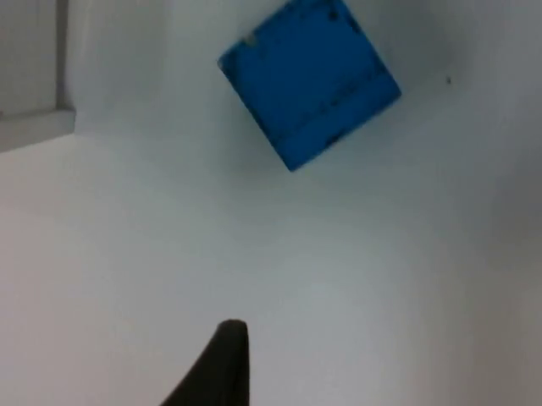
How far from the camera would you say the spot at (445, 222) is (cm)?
~23.4 cm.

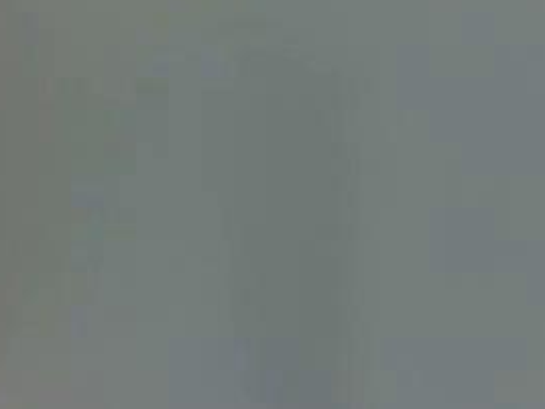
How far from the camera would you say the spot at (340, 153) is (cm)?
~35.7 cm.

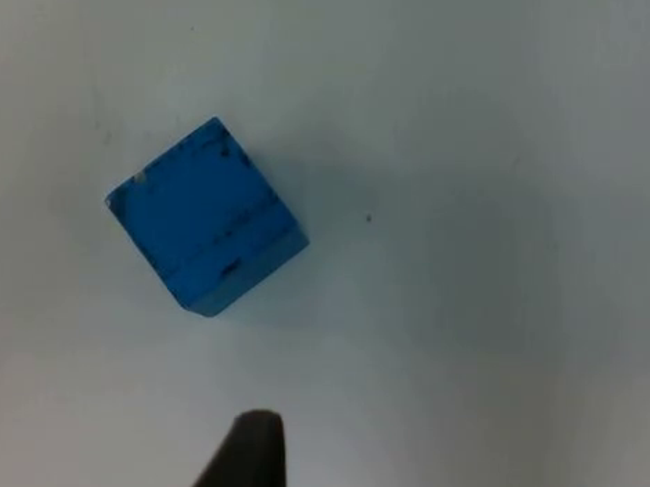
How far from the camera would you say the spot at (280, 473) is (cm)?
~10.5 cm.

